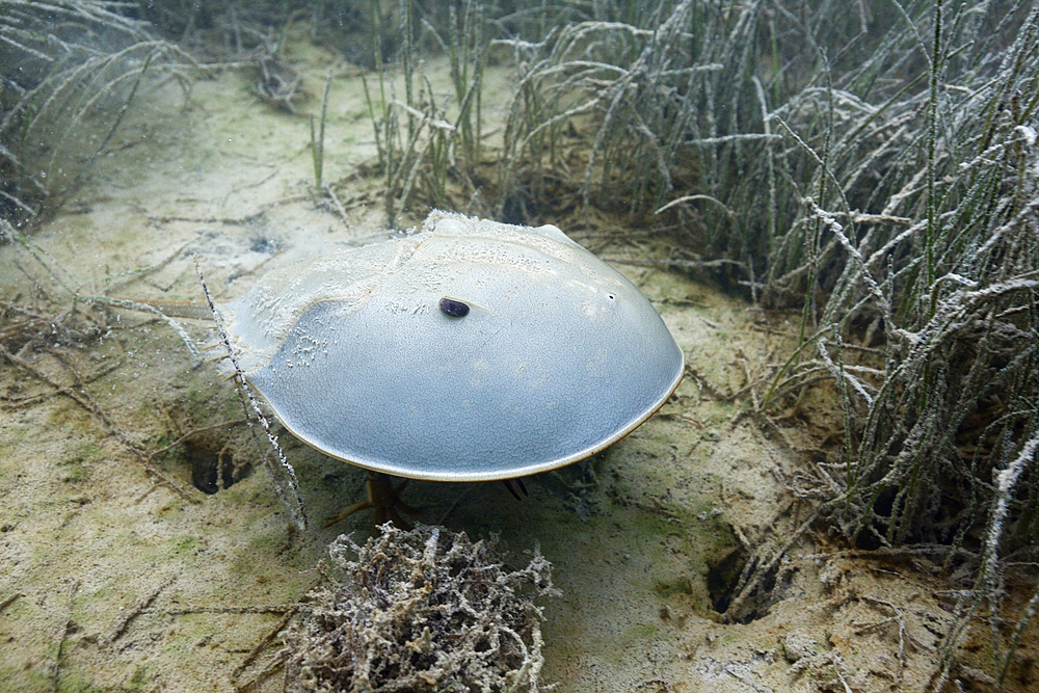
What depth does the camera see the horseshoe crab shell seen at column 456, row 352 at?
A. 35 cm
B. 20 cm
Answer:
A
